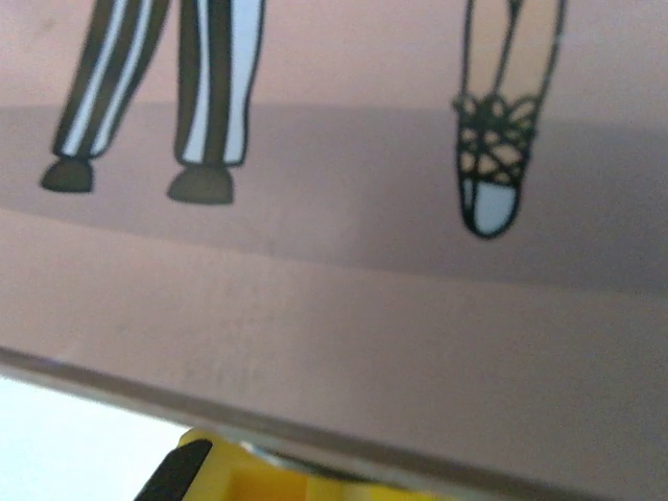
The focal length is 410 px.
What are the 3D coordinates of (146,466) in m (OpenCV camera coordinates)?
(-0.058, 0.067, 0.127)

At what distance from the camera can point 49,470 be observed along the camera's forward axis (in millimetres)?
136

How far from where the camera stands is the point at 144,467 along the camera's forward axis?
5.01 inches

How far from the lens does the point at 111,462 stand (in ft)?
0.428

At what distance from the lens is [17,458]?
139mm

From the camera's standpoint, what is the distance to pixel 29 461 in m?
0.138

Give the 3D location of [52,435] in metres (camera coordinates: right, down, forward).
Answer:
(-0.094, 0.063, 0.137)

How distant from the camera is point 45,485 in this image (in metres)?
0.135

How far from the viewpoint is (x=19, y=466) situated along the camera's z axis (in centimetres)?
13.9

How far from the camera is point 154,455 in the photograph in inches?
4.99

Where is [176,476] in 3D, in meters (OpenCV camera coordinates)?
(-0.021, 0.031, 0.055)

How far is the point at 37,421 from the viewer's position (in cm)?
13.9
